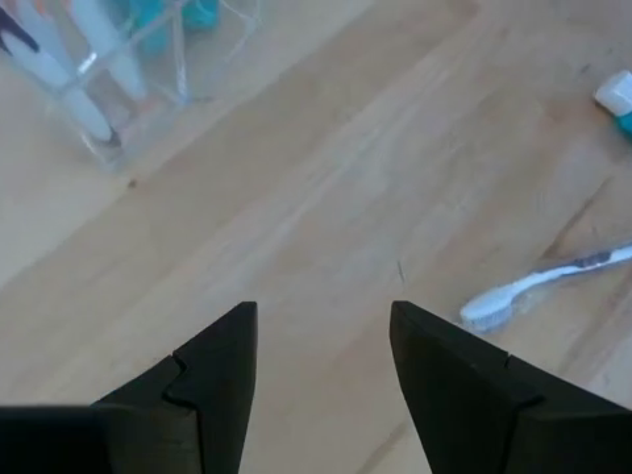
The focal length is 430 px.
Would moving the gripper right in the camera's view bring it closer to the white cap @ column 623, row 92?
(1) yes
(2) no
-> 1
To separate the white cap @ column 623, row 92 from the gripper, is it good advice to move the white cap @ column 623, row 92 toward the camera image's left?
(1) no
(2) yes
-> 1
